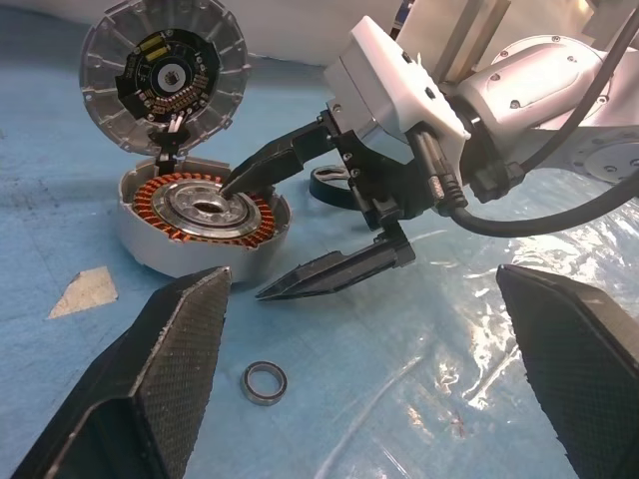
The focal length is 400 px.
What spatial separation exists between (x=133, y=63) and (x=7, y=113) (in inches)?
7.44

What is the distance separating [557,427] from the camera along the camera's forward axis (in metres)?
0.08

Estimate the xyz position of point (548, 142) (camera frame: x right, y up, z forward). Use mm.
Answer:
(109, 51, 187)

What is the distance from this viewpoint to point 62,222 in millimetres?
221

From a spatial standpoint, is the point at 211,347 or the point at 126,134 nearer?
the point at 211,347

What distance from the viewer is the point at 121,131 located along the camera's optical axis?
20.5cm

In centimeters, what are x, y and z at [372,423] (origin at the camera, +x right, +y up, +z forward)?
(2.3, -7.9, 17.5)

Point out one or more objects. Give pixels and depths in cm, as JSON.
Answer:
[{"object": "round grey metal lid", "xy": [164, 74], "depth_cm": 20.3}]

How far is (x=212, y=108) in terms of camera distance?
23.3 centimetres

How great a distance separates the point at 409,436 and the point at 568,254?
12.33 inches

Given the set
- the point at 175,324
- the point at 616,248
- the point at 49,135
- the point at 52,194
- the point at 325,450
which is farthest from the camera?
the point at 616,248

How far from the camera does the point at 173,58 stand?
20.0 cm

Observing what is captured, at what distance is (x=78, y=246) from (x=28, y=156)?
0.350 feet

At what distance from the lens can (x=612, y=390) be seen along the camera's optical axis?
6.3 centimetres

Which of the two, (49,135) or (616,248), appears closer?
(49,135)

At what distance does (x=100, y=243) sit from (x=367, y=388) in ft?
0.54

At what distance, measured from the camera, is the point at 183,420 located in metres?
0.07

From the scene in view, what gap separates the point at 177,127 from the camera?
225 millimetres
